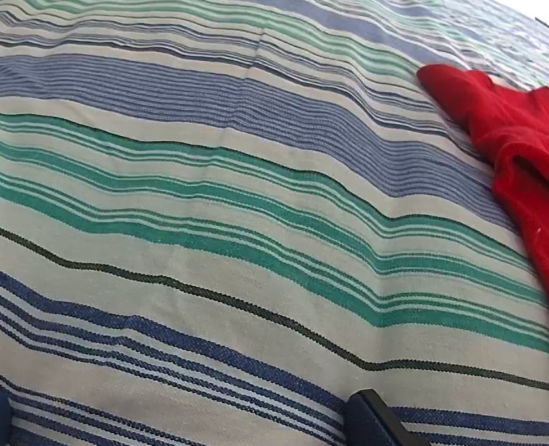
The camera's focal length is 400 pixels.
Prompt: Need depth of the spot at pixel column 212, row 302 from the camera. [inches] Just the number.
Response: 4.4

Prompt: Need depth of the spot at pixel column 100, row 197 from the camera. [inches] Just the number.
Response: 5.3

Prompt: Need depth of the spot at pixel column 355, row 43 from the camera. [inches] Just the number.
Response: 11.8

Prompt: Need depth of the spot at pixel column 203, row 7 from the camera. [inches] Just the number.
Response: 11.4

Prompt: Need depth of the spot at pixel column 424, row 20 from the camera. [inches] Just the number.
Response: 18.5

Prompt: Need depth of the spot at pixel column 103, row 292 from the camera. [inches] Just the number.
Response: 4.2

